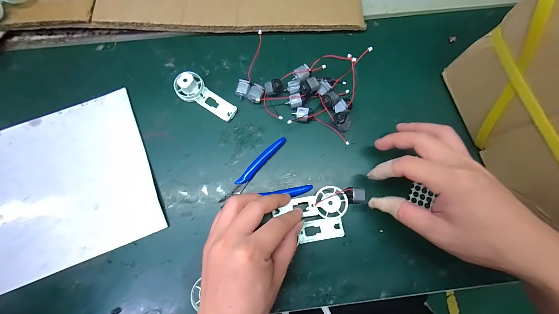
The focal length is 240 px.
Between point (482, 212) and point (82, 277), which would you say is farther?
point (82, 277)

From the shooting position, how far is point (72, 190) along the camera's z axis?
312 mm

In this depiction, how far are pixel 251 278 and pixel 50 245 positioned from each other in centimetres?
28.0

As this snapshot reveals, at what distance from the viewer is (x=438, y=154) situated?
0.244 m

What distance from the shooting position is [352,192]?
303 mm

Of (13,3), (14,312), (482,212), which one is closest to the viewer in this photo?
(482,212)

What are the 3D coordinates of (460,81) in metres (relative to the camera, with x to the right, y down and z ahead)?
(0.250, -0.104, 0.329)

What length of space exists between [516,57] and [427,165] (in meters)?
0.159

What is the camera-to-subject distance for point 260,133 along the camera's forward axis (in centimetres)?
33.9

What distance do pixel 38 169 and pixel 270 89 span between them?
324mm

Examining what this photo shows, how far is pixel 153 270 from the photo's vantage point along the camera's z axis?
29.9cm

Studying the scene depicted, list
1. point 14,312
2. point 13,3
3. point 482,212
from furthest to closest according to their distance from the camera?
point 13,3
point 14,312
point 482,212

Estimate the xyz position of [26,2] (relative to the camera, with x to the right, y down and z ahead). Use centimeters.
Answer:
(-35.4, -21.7, 33.4)

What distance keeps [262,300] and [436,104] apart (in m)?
0.347

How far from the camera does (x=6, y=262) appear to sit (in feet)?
0.983

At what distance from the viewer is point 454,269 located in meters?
0.298

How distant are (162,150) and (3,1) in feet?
0.979

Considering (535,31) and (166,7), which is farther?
(166,7)

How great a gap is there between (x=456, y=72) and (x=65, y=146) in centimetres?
54.1

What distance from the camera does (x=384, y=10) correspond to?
38.2cm

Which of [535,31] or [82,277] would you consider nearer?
[535,31]

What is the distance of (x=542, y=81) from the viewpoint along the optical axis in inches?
9.28

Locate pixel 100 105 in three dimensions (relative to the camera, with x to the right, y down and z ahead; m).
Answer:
(-0.253, -0.073, 0.337)
